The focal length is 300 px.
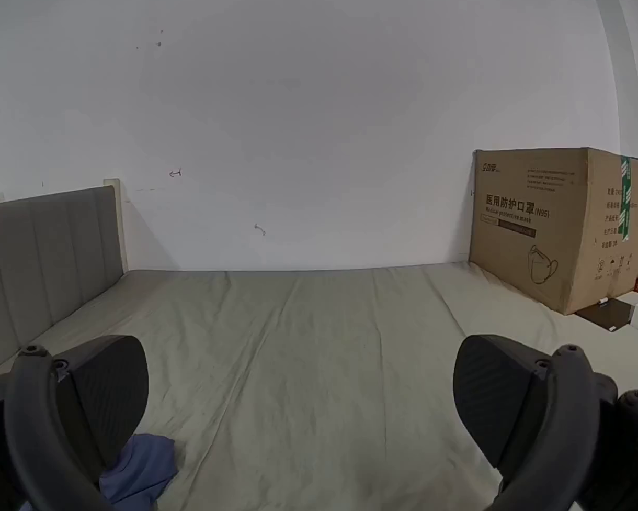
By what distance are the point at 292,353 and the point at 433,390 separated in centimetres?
30.4

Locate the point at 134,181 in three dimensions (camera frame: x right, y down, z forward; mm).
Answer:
(-735, -270, 1009)

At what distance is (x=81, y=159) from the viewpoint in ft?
3.104

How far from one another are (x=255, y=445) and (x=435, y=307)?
0.639 m

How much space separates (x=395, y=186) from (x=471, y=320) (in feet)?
1.999

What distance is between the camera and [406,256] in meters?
1.226

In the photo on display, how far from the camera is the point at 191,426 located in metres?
0.411

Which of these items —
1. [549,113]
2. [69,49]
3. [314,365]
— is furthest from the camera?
[549,113]

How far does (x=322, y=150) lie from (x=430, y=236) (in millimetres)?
580

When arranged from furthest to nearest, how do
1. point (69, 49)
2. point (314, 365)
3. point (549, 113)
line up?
point (549, 113)
point (69, 49)
point (314, 365)

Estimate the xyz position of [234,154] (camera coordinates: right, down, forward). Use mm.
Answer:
(-317, -370, 1031)

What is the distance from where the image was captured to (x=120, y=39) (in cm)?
82.1

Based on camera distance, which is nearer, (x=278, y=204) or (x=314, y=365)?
(x=314, y=365)

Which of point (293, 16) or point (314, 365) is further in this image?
point (293, 16)

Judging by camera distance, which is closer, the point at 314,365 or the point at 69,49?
the point at 314,365

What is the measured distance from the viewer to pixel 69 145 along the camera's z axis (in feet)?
3.016

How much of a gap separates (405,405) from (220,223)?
0.900m

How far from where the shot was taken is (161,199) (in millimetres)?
1043

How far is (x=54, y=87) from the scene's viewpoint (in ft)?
2.702

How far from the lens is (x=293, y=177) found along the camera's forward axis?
1.082 metres

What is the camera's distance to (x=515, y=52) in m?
0.994

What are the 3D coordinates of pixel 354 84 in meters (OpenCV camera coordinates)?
(0.147, -0.648, 1.004)

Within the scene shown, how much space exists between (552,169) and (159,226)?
4.672 feet
